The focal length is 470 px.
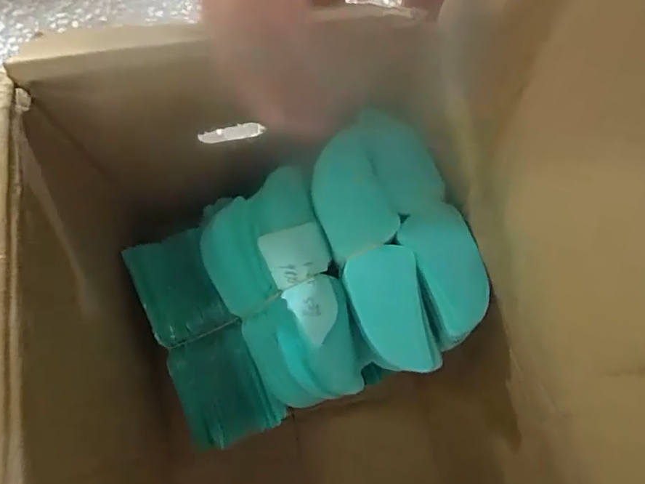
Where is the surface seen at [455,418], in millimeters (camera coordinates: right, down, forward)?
(142, 188, 500)

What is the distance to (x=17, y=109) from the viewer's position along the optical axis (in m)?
0.336

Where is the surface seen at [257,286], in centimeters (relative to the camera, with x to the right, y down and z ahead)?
(-6.3, 4.4, 46.2)

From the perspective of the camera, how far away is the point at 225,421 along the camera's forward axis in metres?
0.477

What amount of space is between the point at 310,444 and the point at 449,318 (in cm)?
25.9

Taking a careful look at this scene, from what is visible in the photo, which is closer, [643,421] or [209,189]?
[643,421]

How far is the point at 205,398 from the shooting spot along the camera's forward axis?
47.5 cm

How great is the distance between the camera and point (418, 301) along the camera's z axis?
15.99 inches

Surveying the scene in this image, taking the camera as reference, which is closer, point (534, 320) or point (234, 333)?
point (534, 320)

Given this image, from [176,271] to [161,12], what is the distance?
49.8 cm

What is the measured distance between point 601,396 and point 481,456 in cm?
25.3

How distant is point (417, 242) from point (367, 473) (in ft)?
0.930

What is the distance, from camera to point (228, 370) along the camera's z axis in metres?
0.481

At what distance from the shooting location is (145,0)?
2.578 ft

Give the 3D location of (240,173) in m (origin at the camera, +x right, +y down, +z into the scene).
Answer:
(-0.091, -0.076, 0.531)

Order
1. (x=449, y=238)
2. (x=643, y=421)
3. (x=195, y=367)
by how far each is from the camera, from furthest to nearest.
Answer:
1. (x=195, y=367)
2. (x=449, y=238)
3. (x=643, y=421)

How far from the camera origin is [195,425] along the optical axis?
475 millimetres

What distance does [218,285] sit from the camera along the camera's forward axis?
1.558 feet

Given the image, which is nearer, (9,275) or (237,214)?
(9,275)

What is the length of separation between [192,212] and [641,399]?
44.2 cm

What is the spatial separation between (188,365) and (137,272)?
10.9 cm

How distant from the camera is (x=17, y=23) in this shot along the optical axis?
790mm

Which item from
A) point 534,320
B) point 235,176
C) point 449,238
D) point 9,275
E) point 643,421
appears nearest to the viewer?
point 643,421
